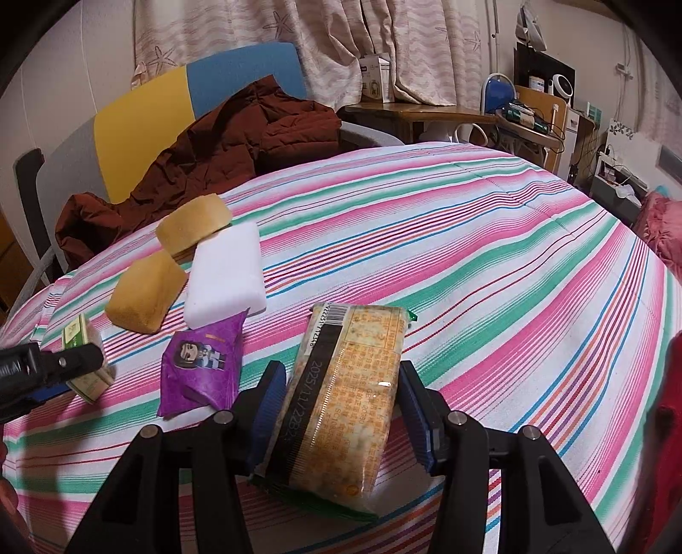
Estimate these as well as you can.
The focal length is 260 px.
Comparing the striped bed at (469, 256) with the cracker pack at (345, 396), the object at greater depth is the striped bed.
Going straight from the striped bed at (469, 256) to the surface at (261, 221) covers 191 millimeters.
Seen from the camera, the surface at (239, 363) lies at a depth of 129 millimeters.
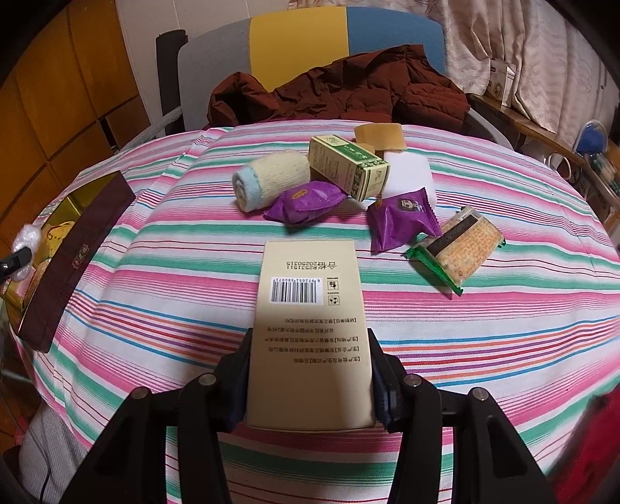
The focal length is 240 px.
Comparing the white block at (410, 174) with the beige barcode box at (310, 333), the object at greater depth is the white block.
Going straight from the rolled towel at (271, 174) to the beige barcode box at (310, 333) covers 144 millimeters.
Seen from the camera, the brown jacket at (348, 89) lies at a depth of 653 millimeters.
